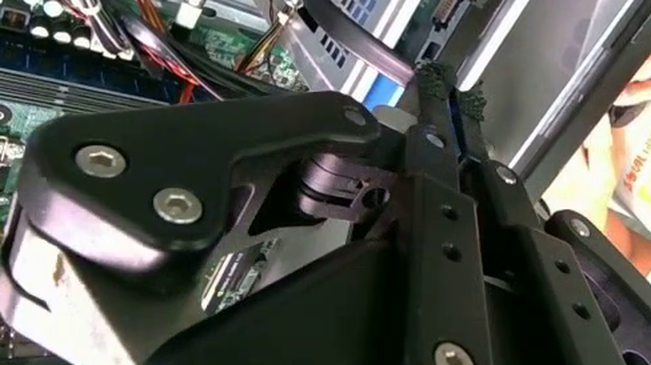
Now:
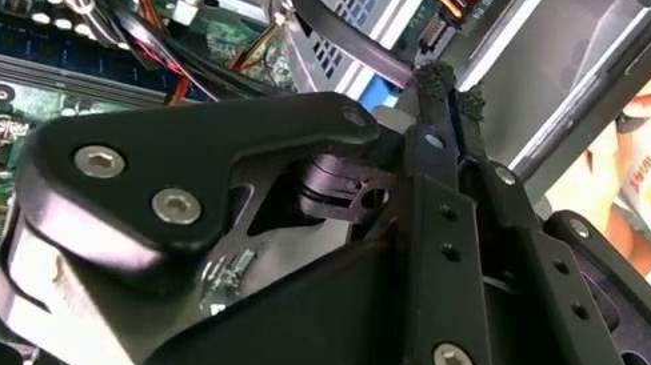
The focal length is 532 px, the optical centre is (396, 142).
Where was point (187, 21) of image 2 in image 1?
[191, 25]
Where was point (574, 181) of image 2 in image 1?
[572, 178]
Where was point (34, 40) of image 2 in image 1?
[32, 55]
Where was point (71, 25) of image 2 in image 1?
[70, 39]
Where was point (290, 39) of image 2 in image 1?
[294, 38]
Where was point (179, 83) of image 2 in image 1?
[182, 91]
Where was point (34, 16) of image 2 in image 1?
[32, 30]
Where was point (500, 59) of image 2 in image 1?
[501, 48]
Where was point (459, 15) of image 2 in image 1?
out of view
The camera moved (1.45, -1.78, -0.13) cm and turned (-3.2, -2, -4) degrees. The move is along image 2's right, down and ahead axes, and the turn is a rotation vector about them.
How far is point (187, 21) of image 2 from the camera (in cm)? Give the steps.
Same point in image 1: (191, 25)
Lens distortion: small
Corrected for the turn = (191, 25) rotated by (3.2, 2, 4) degrees = (219, -18)
Disparity in y = -18 - 21 = -39 px
Pixels from centre = -18 - 142 = -160 px
Depth = (focal length * move down - pixels from centre * move ahead) / disparity = (532 * (-1.78) - (-160) * (-0.13)) / (-39) = (-946.96 - 20.8) / (-39) = -967.76 / (-39) = 24.8 cm
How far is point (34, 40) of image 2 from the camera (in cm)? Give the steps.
Same point in image 1: (32, 55)
Lens distortion: small
Corrected for the turn = (32, 55) rotated by (3.2, 2, 4) degrees = (62, 2)
Disparity in y = 2 - 40 = -38 px
Pixels from centre = 2 - 142 = -140 px
Depth = (focal length * move down - pixels from centre * move ahead) / disparity = (532 * (-1.78) - (-140) * (-0.13)) / (-38) = (-946.96 - 18.2) / (-38) = -965.16 / (-38) = 25.4 cm
